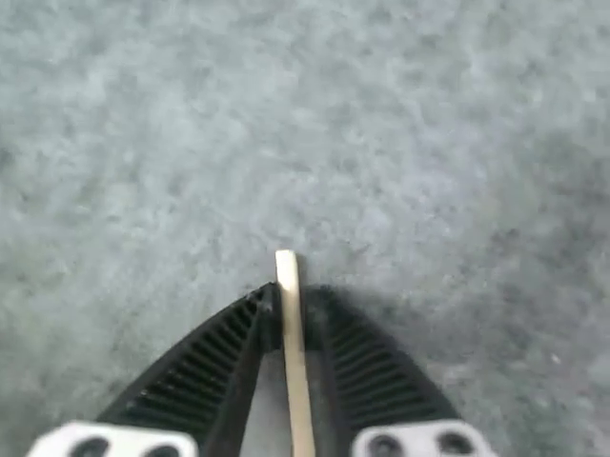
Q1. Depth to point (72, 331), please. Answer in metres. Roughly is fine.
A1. Roughly 0.14 metres from the viewpoint.

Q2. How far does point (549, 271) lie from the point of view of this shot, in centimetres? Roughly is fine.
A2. Around 14 centimetres.

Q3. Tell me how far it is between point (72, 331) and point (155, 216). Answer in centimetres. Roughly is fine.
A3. I get 5 centimetres.

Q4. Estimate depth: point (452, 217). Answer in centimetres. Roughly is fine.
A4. Roughly 14 centimetres from the viewpoint.

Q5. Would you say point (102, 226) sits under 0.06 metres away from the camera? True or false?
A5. false

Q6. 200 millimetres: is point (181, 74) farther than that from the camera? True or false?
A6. false

